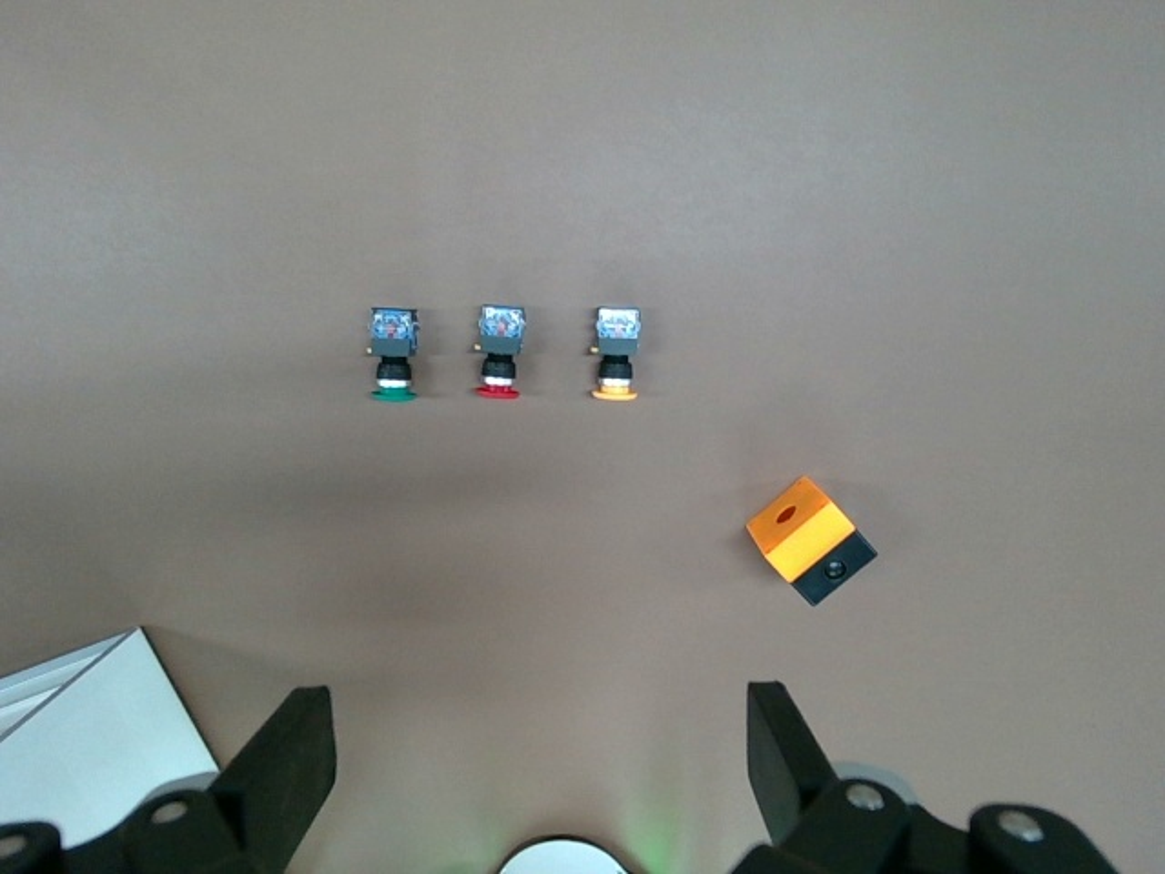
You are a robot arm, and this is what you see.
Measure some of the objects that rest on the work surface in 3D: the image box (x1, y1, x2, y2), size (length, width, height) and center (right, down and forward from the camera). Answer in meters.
orange and black block: [746, 477, 877, 605], [0.073, 0.072, 0.076], [0.194, 0.085, 0.614] m
orange and black block: [592, 306, 641, 402], [0.077, 0.037, 0.027], [0.028, -0.072, 0.600] m

